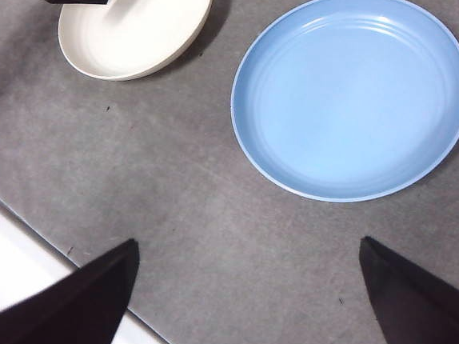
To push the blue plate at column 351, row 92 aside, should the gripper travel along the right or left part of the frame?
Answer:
Right
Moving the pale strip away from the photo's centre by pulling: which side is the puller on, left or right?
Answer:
Left
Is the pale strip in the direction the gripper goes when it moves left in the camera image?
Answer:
Yes
